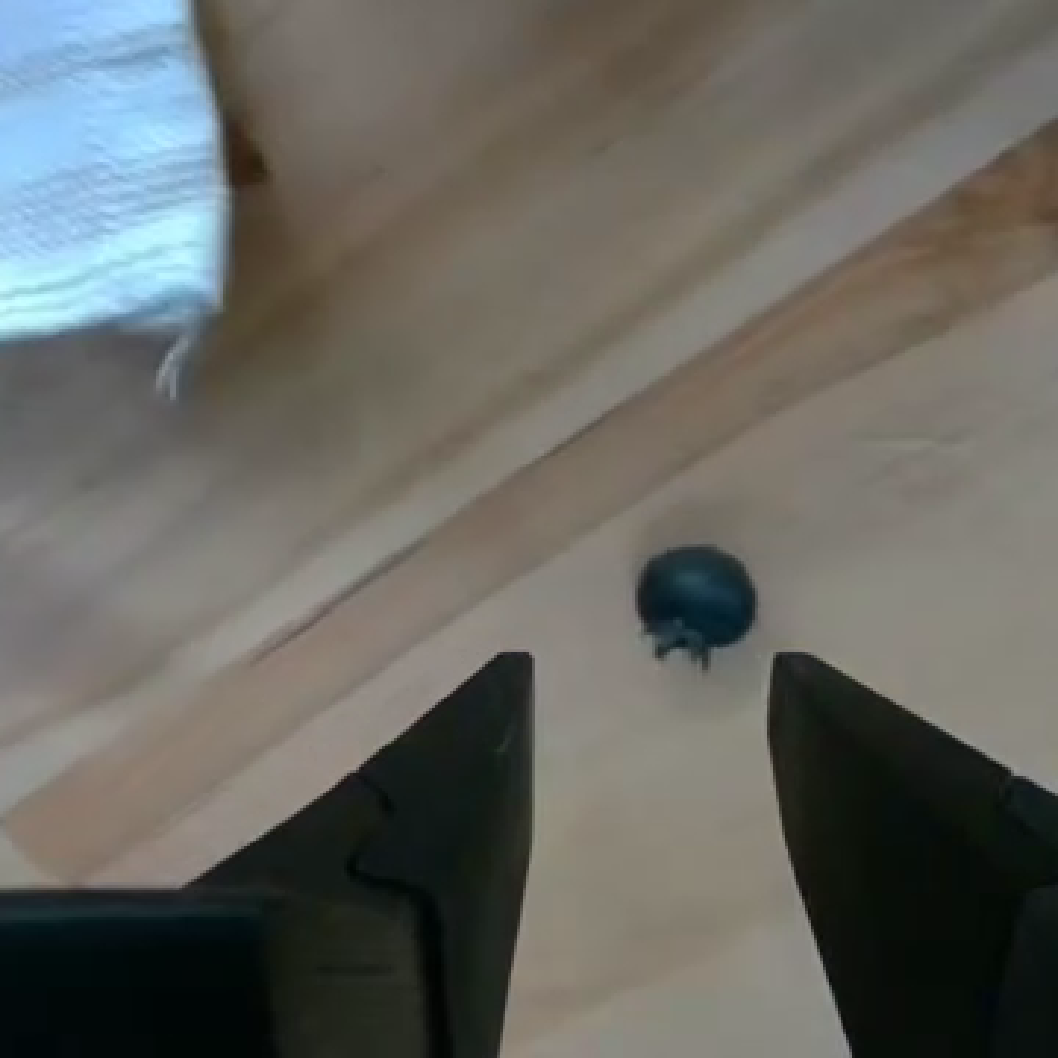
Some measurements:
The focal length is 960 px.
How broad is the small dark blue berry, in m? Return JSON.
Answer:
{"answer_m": 0.015}
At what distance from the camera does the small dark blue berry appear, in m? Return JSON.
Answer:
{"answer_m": 0.120}
